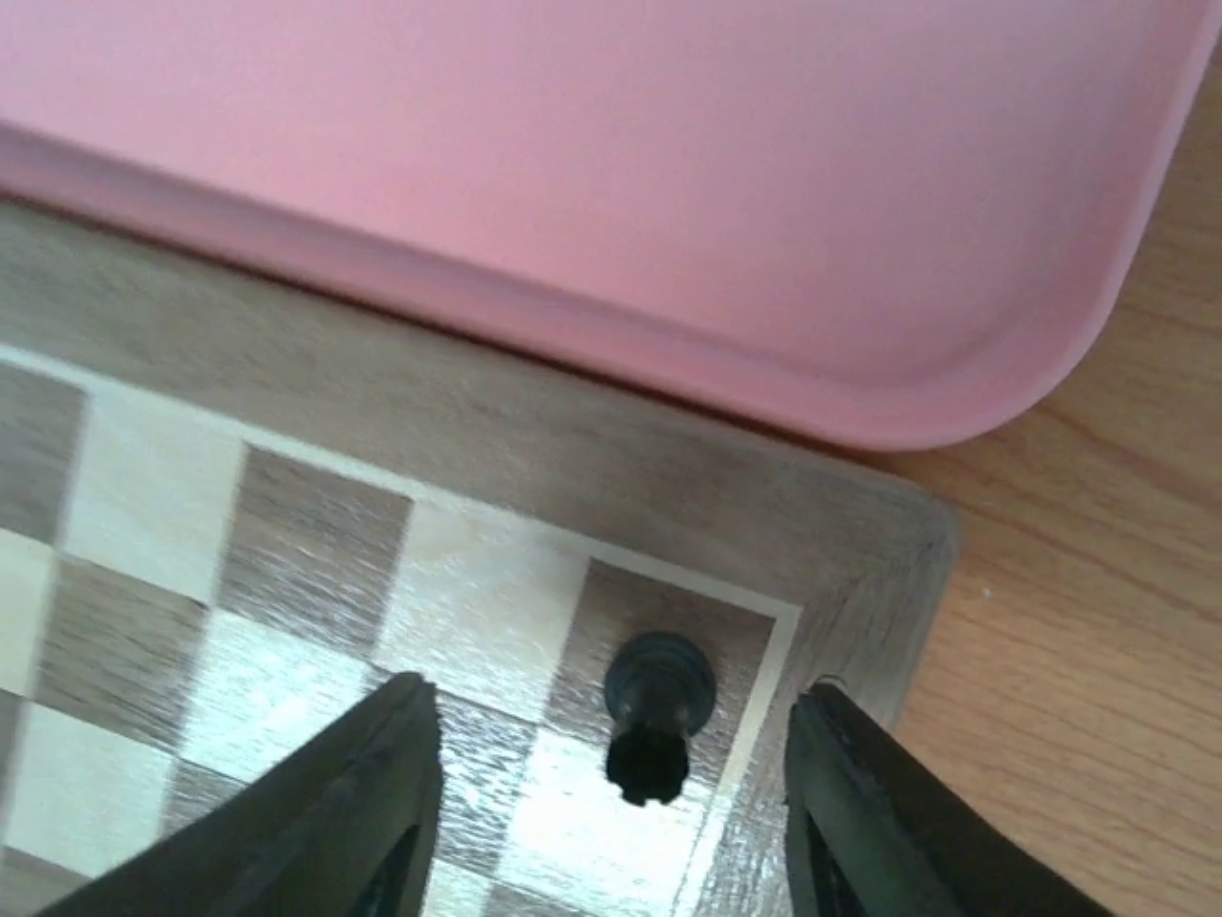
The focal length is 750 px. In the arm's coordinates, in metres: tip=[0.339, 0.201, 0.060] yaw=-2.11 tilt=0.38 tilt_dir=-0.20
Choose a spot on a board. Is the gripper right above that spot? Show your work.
Board: at (480, 432)
Spot straight below the gripper: (620, 722)
Gap right in the picture ≈ -0.027 m
Gap up in the picture ≈ 0.035 m
Picture right, in the arm's axes = (cos(yaw), sin(yaw)) = (cos(-2.11), sin(-2.11)) = (-0.513, -0.858)
Picture up, in the arm's axes = (-sin(yaw), cos(yaw)) = (0.858, -0.513)
Move = gap right × picture right + gap up × picture up = -0.027 × (-0.513, -0.858) + 0.035 × (0.858, -0.513) = (0.044, 0.005) m
New position = tip + move = (0.339, 0.201) + (0.044, 0.005) = (0.383, 0.206) m
Distance to move = √(0.044² + 0.005²) = 0.044 m
Lined up (within 0.02 m)? 0.044 ≥ 0.02, so no
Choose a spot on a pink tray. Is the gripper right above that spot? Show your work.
Pink tray: at (669, 191)
Spot straight below the gripper: (620, 722)
Gap right in the picture ≈ 0.002 m
Gap up in the picture ≈ 0.077 m
Picture right, in the arm's axes = (cos(yaw), sin(yaw)) = (cos(-2.11), sin(-2.11)) = (-0.513, -0.858)
Picture up, in the arm's axes = (-sin(yaw), cos(yaw)) = (0.858, -0.513)
Move = gap right × picture right + gap up × picture up = 0.002 × (-0.513, -0.858) + 0.077 × (0.858, -0.513) = (0.065, -0.041) m
New position = tip + move = (0.339, 0.201) + (0.065, -0.041) = (0.404, 0.160) m
Distance to move = √(0.065² + (-0.041)²) = 0.077 m
Lined up (within 0.02 m)? 0.077 ≥ 0.02, so no
